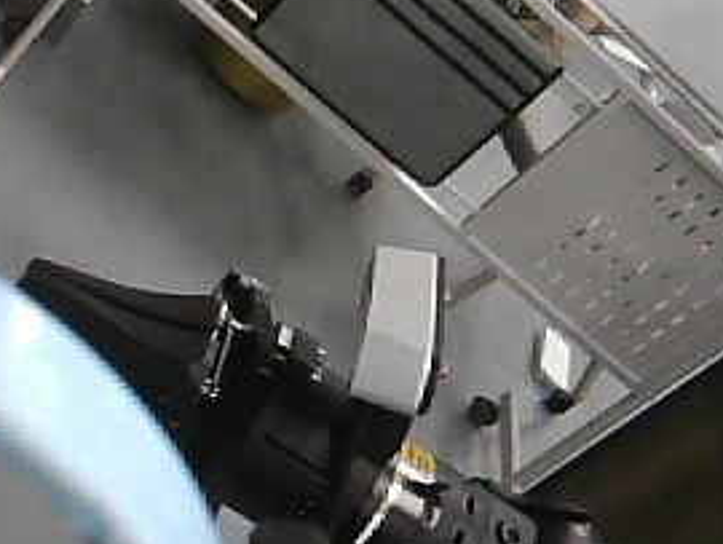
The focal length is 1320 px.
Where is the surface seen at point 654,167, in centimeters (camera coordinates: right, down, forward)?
(45.8, -16.4, 214.0)

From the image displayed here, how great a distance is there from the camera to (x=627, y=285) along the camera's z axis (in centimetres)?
225.7

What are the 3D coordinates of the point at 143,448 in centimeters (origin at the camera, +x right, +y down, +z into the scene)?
(-1.5, 1.3, 9.2)

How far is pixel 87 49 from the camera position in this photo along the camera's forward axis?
8.387ft

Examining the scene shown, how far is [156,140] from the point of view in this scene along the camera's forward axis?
2.523m

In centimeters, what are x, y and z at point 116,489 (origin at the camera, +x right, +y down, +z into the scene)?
(-1.6, 1.4, 8.6)

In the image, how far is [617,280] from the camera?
7.391 ft

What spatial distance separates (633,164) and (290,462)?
1.765 meters

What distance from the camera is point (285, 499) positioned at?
45.4 centimetres

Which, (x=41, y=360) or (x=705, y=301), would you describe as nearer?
(x=41, y=360)

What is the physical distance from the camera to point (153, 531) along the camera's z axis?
0.089 meters

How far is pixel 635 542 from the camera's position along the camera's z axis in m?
2.208

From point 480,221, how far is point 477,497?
1.745 m

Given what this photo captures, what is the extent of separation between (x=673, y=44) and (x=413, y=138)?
1.347 feet

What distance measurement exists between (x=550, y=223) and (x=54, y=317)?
71.06 inches

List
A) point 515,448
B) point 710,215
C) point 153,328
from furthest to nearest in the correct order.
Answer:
point 515,448 → point 710,215 → point 153,328

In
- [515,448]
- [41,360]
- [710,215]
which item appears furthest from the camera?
[515,448]

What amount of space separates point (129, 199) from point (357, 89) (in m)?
0.491

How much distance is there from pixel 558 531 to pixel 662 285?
1.804 meters

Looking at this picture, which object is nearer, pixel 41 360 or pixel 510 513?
pixel 41 360

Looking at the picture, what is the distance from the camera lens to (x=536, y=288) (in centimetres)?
227.5

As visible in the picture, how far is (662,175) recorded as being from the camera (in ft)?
7.033

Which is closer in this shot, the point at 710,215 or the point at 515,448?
the point at 710,215
